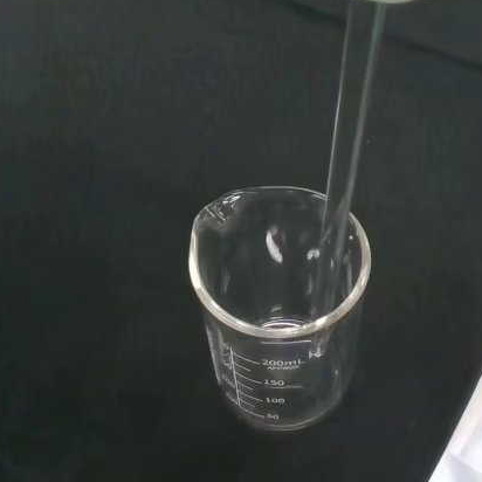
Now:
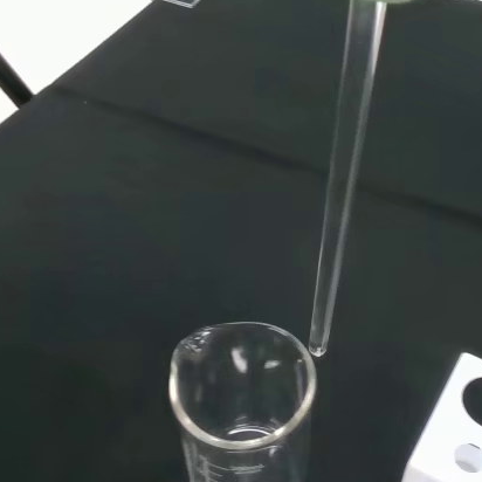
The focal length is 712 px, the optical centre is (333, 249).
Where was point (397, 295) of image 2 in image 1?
[466, 179]
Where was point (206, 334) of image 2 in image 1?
[235, 198]
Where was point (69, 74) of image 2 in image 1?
out of view
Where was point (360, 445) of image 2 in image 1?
[417, 347]
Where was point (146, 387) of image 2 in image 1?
[169, 269]
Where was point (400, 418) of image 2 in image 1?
[466, 319]
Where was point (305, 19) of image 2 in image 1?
out of view
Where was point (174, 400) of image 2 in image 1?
[195, 277]
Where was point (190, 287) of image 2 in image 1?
[222, 158]
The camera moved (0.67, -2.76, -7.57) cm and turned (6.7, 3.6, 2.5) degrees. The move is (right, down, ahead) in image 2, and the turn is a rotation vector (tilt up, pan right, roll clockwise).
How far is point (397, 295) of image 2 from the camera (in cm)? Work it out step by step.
Same point in image 1: (466, 179)
Lens distortion: small
With the camera's turn undone = (466, 179) rotated by (-6.7, -3.6, -2.5) degrees = (418, 258)
Parallax in y = 258 - 295 = -37 px
Pixels from centre = 258 - 249 = 9 px
Depth = (focal length * move down - pixels from centre * move ahead) / parallax = (712 * (-2.76) - 9 * (-7.57)) / (-37) = (-1965.12 - (-68.13)) / (-37) = -1896.99 / (-37) = 51.3 cm
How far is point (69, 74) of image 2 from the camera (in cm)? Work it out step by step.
Same point in image 1: out of view, so can't triangulate
Depth ~ 67.0 cm
